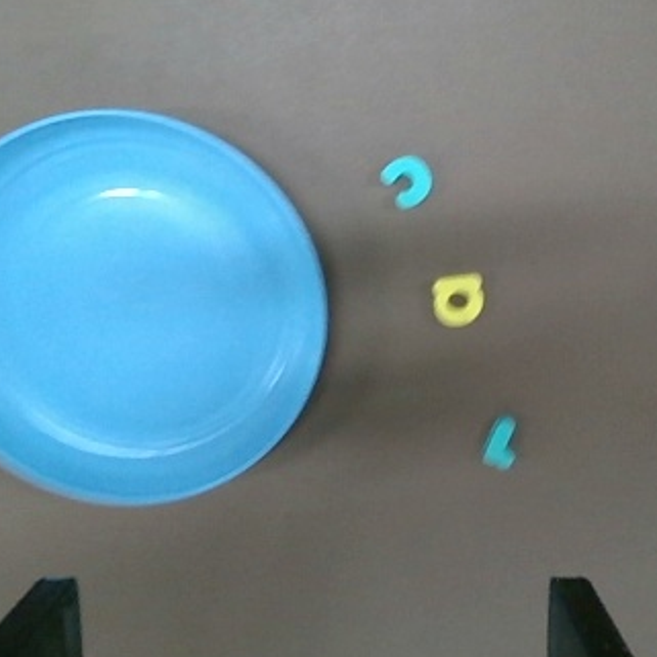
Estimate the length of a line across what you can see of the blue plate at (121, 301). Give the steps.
True size ≈ 19.7 cm
Opposite edges: (118, 111), (118, 502)
Size in the image = 502 - 111 = 391 px
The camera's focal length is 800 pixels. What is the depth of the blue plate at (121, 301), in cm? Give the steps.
Depth = focal length * true size / size in the image = 800 * 19.7 / 391 = 40.3 cm
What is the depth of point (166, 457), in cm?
41.3
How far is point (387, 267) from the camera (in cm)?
41.1
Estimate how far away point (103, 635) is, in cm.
44.5
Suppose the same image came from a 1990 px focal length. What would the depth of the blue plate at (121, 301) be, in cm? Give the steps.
Depth = focal length * true size / size in the image = 1990 * 19.7 / 391 = 100.3 cm
